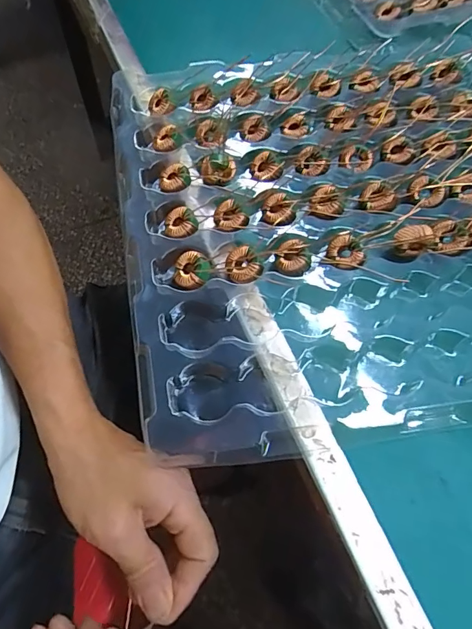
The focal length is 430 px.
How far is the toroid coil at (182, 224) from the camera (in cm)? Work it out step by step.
Edges: (163, 222), (198, 222)
Physical span ≈ 2.2 cm
Span in the image = 198 - 163 = 35 px
Distance = focal length × physical span / span in the image = 430 × 2.2 / 35 = 27.0 cm
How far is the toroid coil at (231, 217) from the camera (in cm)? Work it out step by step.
Edges: (213, 216), (249, 216)
Physical span ≈ 2.3 cm
Span in the image = 249 - 213 = 36 px
Distance = focal length × physical span / span in the image = 430 × 2.3 / 36 = 27.5 cm
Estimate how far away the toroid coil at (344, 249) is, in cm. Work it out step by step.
Edges: (324, 256), (365, 256)
Physical span ≈ 2.5 cm
Span in the image = 365 - 324 = 41 px
Distance = focal length × physical span / span in the image = 430 × 2.5 / 41 = 26.2 cm
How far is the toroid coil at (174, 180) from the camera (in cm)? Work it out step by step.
Edges: (158, 180), (190, 180)
Physical span ≈ 2.2 cm
Span in the image = 190 - 158 = 32 px
Distance = focal length × physical span / span in the image = 430 × 2.2 / 32 = 29.6 cm
